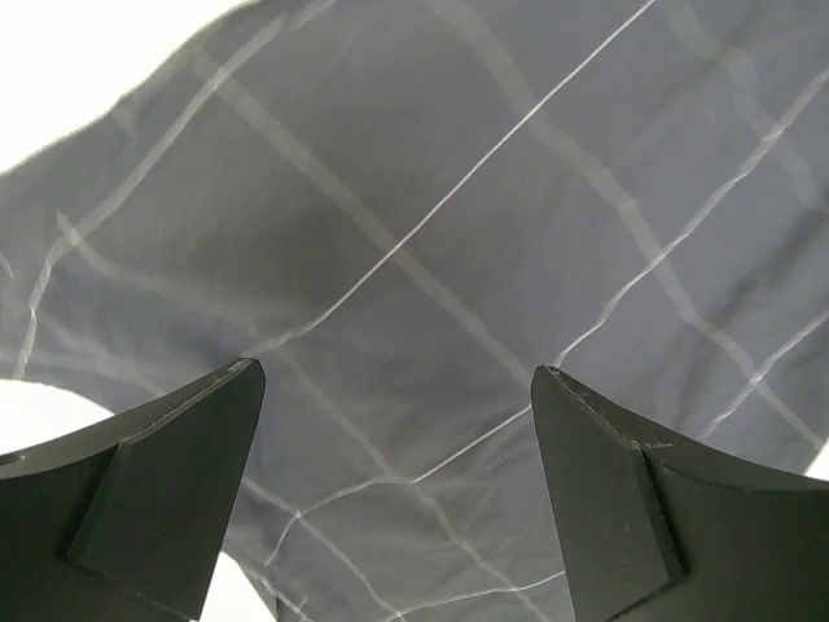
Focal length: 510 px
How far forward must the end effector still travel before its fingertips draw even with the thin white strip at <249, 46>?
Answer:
About 0.17 m
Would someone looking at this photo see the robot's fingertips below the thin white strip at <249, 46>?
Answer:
Yes
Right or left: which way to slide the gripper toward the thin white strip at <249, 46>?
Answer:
Left
